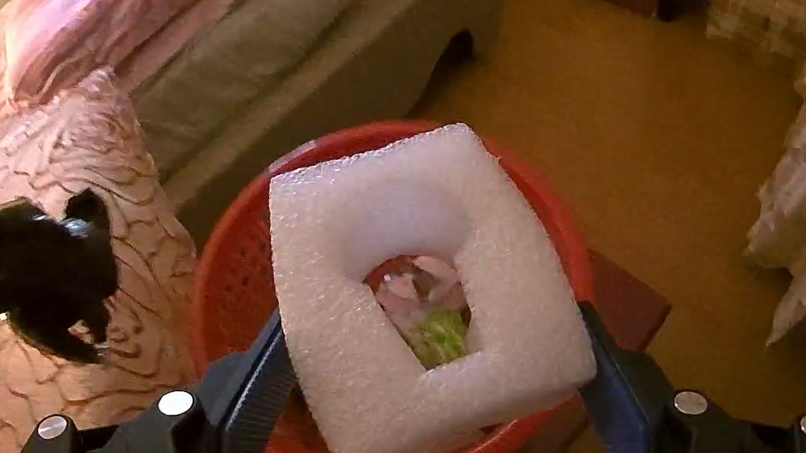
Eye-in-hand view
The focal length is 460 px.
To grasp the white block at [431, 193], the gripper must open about 0.064 m.
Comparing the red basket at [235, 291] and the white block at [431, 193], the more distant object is the red basket.
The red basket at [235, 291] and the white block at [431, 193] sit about 0.189 m from each other.
